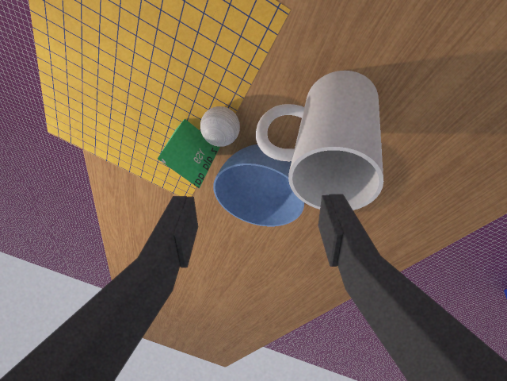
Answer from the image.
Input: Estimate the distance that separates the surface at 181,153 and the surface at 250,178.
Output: about 10 cm
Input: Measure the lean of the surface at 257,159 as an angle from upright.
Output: about 4°
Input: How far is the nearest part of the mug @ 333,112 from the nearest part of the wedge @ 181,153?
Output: about 10 cm
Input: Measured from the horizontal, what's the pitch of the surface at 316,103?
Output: about 90°
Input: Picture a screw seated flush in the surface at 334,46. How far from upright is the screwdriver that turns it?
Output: about 0°
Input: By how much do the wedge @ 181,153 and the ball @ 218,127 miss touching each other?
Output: about 2 cm
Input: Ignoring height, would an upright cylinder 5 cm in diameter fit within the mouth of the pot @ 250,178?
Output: yes
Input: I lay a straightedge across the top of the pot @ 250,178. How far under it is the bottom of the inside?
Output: about 4 cm
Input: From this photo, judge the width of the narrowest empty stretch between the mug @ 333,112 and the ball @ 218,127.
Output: about 5 cm
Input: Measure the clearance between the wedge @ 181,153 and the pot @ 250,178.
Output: about 1 cm
